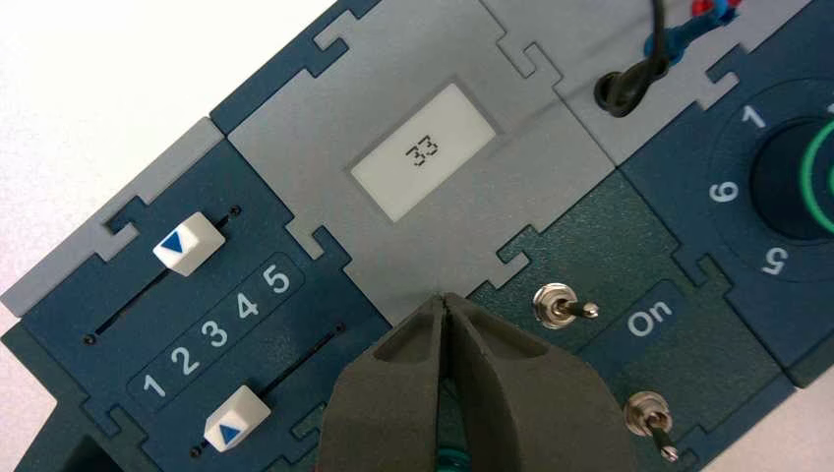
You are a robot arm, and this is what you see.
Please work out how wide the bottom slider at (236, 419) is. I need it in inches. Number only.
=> 0.5
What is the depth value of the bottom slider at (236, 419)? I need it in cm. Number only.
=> 14.3
